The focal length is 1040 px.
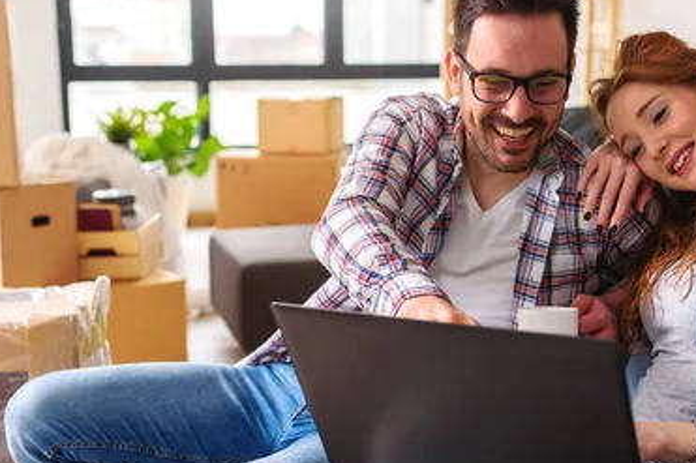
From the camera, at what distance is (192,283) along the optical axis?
4.74m

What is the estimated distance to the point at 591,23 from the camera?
6167mm

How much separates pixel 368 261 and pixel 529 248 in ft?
0.87

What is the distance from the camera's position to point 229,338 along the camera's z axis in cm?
374

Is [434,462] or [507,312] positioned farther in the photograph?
[507,312]

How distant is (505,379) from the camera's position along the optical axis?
2.99 ft

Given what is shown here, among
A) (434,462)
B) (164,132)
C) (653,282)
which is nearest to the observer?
(434,462)

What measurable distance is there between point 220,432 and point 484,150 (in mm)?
559

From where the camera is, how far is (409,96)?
64.9 inches

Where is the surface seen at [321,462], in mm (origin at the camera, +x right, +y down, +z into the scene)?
(-32, 284, 1266)

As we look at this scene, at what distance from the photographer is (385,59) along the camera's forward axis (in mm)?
6738

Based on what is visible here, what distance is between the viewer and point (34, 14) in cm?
607

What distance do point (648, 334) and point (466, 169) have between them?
390mm

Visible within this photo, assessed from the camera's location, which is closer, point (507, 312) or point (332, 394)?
point (332, 394)

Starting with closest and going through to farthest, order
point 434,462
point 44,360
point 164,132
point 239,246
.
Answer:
point 434,462 < point 44,360 < point 239,246 < point 164,132

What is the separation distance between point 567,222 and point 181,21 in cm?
529

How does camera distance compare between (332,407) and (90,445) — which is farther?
(90,445)

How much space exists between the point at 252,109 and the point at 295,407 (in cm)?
535

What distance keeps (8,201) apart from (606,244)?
150 centimetres

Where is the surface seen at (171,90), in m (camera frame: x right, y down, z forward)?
(-1.10, -0.88, 6.56)

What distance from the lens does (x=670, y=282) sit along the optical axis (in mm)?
1310

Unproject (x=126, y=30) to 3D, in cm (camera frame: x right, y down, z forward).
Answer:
(-135, -122, 644)

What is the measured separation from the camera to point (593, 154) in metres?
1.48
